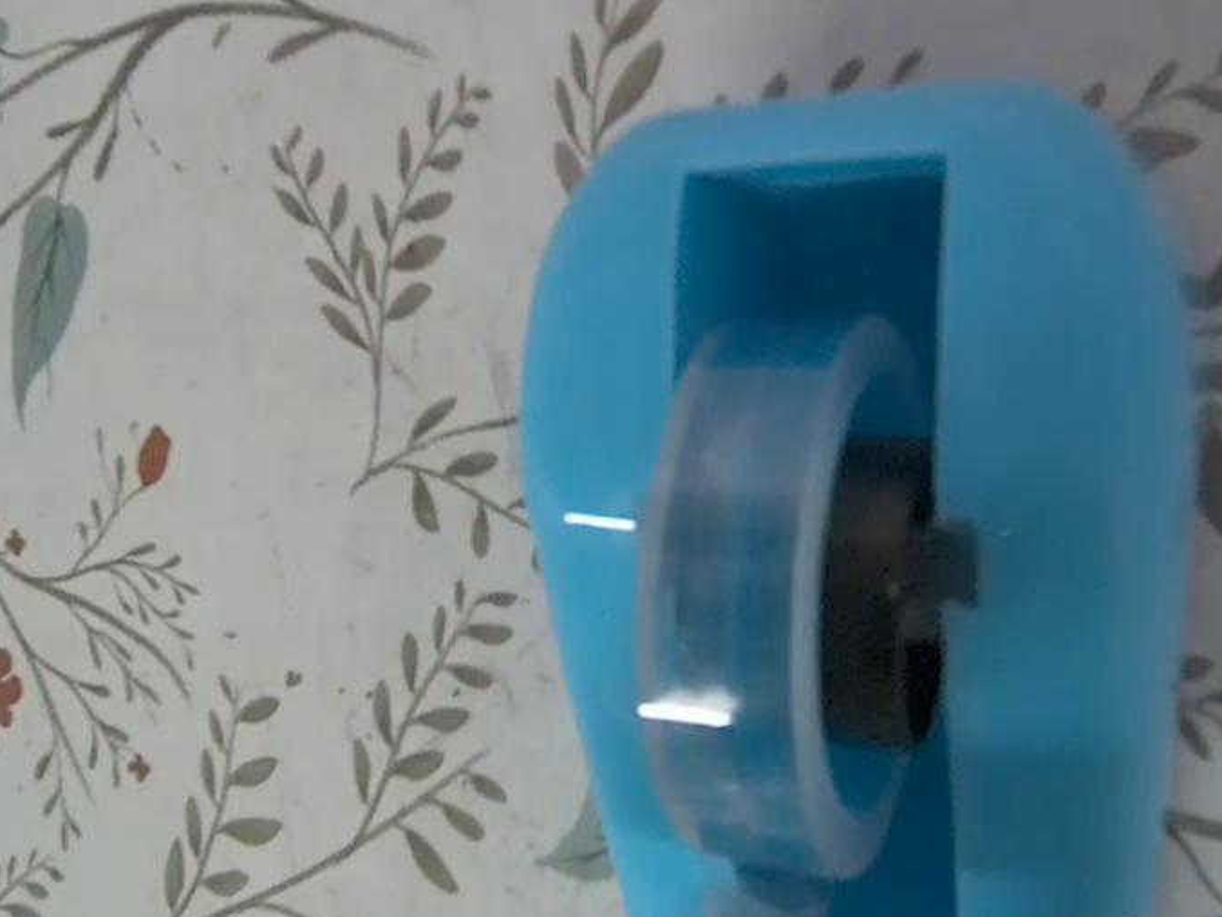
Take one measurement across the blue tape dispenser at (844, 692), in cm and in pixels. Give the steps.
Physical span ≈ 5.1 cm
Endpoints: (570, 692), (1170, 692)
Span in pixels = 1170 − 570 = 600 px
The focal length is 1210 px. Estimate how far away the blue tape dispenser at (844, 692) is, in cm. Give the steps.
Depth = focal length × physical span ÷ span in pixels = 1210 × 5.1 ÷ 600 = 10.3 cm
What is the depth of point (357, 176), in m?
0.162
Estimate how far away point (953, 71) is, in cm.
12.9
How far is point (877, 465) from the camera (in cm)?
9.4
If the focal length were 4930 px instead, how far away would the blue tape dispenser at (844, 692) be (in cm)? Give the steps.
Depth = focal length × physical span ÷ span in pixels = 4930 × 5.1 ÷ 600 = 41.9 cm
